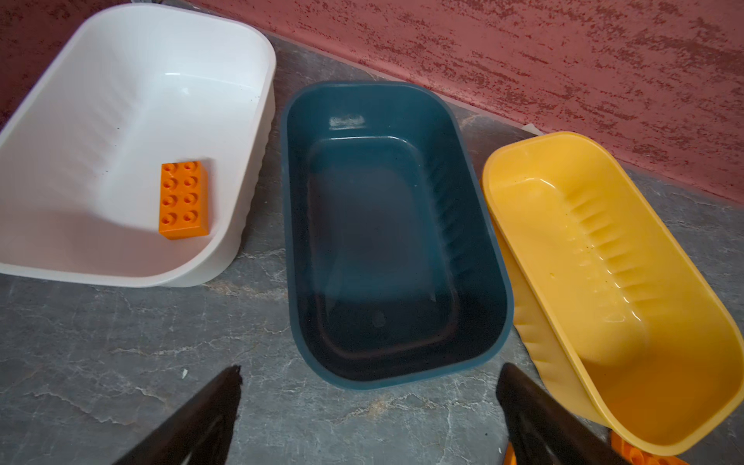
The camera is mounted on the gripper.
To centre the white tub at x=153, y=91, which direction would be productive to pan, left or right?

left

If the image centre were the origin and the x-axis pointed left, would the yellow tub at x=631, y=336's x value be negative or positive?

negative

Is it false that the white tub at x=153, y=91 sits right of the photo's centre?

yes

